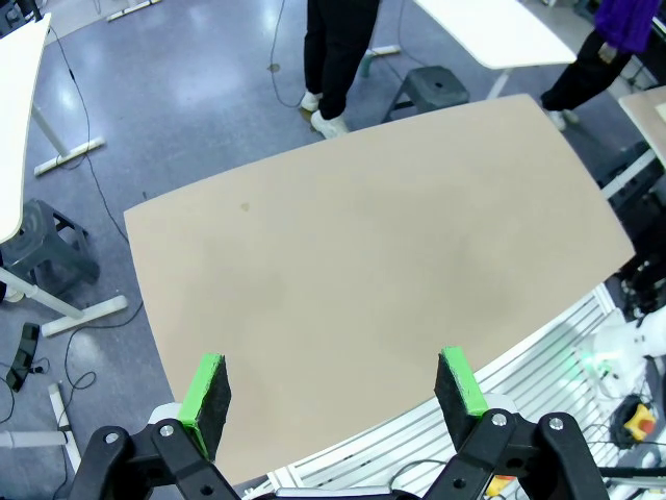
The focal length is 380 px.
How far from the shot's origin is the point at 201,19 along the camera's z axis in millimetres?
2319

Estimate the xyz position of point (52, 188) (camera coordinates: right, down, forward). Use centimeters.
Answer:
(-158.6, -40.0, 170.7)

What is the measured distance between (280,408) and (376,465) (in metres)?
0.275

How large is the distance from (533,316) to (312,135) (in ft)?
5.079

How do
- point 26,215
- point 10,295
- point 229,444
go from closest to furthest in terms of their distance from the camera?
point 229,444 → point 26,215 → point 10,295

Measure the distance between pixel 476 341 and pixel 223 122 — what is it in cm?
178.3

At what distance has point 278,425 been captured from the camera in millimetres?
616

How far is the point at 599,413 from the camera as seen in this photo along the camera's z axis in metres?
0.794

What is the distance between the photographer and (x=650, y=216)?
200.5 cm

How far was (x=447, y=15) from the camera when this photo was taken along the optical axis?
1.153 m

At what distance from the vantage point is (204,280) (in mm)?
702

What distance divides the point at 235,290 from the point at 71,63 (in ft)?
8.955

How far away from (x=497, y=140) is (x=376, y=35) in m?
1.927

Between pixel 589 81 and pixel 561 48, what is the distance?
28.50 inches

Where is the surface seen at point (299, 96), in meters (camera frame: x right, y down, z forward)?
(-0.190, -0.944, 2.064)

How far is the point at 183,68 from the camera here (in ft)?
6.892

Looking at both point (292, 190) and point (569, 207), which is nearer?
point (292, 190)

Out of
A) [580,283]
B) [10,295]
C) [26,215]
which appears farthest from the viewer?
[10,295]

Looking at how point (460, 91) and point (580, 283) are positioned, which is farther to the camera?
point (460, 91)

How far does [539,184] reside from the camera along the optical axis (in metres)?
0.874

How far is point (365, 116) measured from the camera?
2043 mm

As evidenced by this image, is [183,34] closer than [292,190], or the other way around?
[292,190]

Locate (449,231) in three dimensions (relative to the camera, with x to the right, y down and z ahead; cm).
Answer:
(25.4, -5.8, 79.2)
